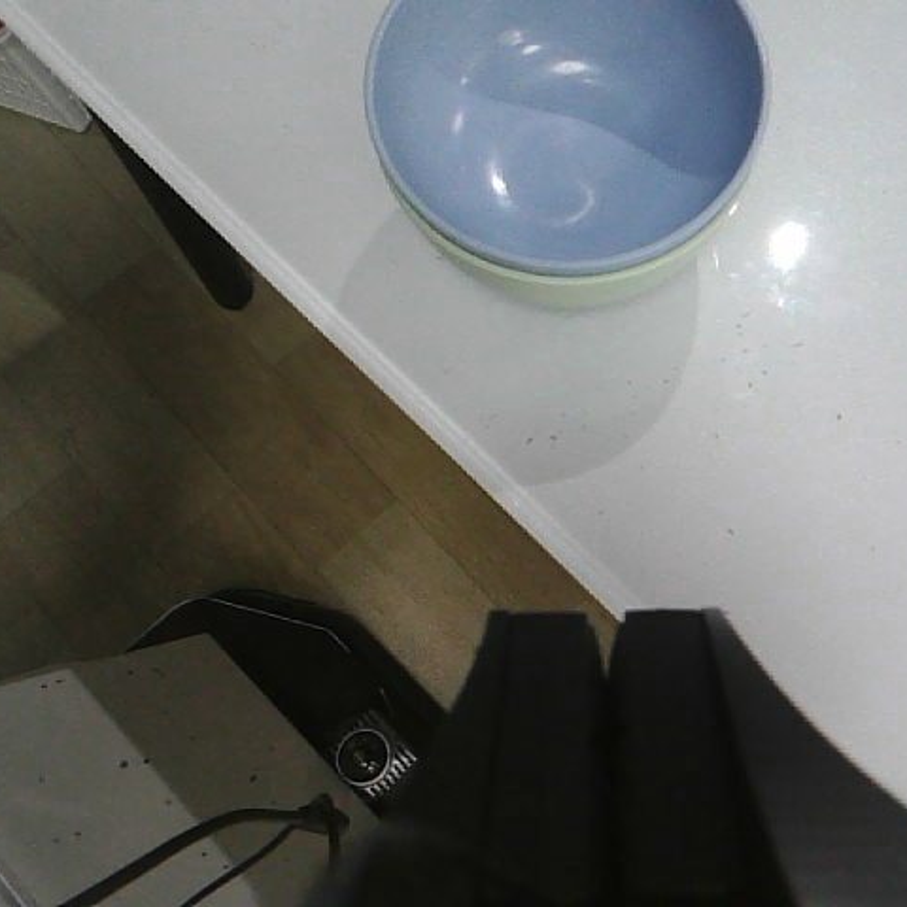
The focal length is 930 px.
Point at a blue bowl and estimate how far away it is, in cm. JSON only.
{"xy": [564, 136], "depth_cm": 36.8}
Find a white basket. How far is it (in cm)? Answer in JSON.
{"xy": [25, 85], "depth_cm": 124.6}
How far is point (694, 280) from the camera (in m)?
0.368
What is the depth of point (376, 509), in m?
1.150
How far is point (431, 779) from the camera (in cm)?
8.1
